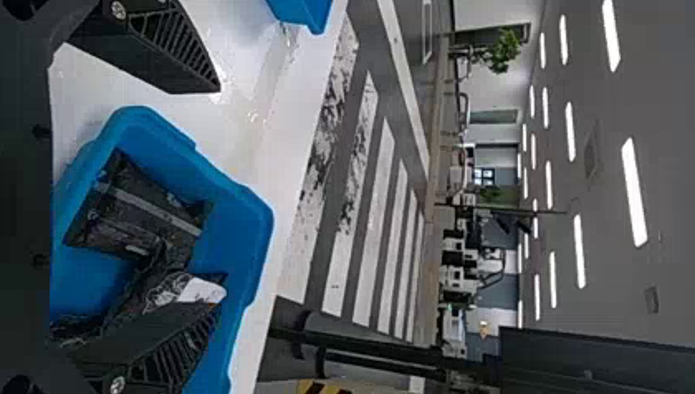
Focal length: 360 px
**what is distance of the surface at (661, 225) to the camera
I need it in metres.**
I'd say 3.384 metres.

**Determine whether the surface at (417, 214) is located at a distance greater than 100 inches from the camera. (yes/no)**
Yes

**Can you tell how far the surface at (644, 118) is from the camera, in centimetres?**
382.6 centimetres or so.

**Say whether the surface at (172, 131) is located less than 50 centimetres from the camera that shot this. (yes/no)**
Yes

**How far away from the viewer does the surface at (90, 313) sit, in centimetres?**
It's 32.6 centimetres away.

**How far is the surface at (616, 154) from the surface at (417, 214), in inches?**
They're about 116.3 inches apart.

